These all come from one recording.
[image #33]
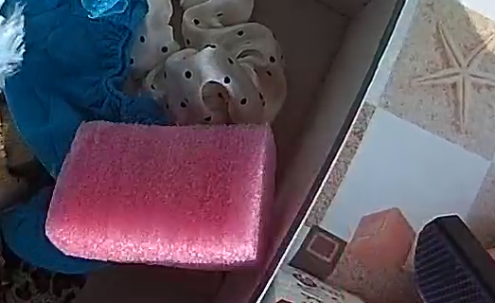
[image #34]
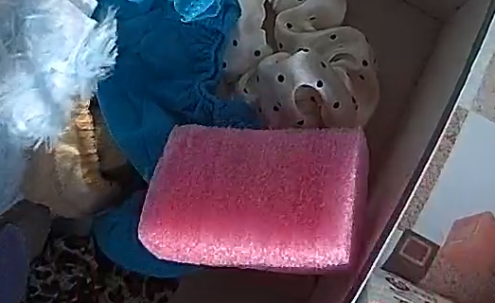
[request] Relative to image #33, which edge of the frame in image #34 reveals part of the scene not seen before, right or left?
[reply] Left.
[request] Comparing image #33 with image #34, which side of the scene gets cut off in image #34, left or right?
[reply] Right.
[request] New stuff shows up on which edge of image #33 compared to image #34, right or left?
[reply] Right.
